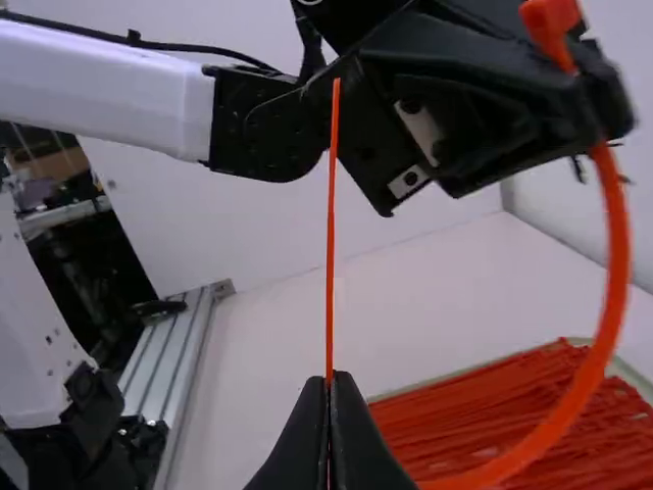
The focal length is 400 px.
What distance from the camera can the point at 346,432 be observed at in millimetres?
65

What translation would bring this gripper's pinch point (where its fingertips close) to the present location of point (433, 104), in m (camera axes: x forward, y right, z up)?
(0.038, 0.034, 0.083)

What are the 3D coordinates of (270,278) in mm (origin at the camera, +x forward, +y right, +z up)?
(865, -123, -61)

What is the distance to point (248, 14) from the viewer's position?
677 mm

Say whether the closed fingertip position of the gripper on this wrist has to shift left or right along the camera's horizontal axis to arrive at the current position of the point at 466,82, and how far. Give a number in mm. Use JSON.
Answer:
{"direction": "right", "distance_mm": 34}

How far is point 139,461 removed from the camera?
0.433 meters

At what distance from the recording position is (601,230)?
63.2 cm

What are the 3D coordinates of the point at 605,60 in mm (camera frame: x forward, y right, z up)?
(75, 53, 36)

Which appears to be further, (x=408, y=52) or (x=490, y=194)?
(x=490, y=194)

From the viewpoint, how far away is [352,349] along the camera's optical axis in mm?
601

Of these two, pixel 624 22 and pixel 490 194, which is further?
pixel 490 194

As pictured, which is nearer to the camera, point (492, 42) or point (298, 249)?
point (492, 42)

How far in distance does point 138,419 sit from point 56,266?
1.622 m

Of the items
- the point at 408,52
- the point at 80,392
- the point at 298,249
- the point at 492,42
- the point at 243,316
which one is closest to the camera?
the point at 492,42

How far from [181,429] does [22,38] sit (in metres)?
0.470

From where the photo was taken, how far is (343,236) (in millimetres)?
851

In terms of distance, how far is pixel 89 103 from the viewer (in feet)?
0.736

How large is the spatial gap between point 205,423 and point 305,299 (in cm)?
29.0

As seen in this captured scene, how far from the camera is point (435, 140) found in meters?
0.142

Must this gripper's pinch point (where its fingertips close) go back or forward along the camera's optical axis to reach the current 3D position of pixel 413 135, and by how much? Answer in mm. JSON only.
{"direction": "forward", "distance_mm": 47}

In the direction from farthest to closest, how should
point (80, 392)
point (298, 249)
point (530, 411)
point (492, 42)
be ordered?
point (298, 249) → point (530, 411) → point (80, 392) → point (492, 42)

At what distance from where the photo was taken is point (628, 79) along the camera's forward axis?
1.694ft

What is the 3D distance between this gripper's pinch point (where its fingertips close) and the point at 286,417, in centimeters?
46.3

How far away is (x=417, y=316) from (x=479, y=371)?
15.2 cm

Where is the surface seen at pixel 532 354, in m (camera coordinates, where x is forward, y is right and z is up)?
(0.488, 0.251, -0.129)

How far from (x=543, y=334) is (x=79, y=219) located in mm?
1708

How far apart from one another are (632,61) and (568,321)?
13.48 inches
